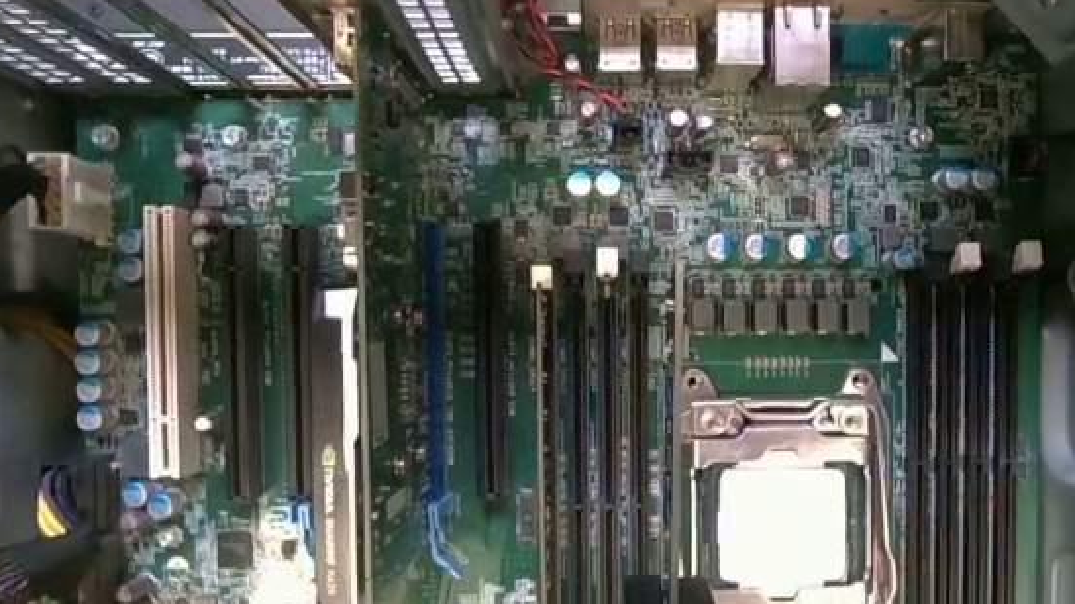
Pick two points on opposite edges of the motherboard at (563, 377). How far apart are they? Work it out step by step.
True size: about 31.7 cm
Edges: (81, 428), (1035, 328)
Apparent size = sqrt((1035 - 81)^2 + (428 - 328)^2) = 959 px
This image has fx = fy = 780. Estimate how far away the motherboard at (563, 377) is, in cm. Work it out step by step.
Distance = focal length * true size / apparent size = 780 * 31.7 / 959 = 25.8 cm
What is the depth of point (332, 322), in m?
0.19
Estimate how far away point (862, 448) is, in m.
0.26
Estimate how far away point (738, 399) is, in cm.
25.8
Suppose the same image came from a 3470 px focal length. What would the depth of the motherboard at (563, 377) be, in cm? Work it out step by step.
Distance = focal length * true size / apparent size = 3470 * 31.7 / 959 = 114.7 cm
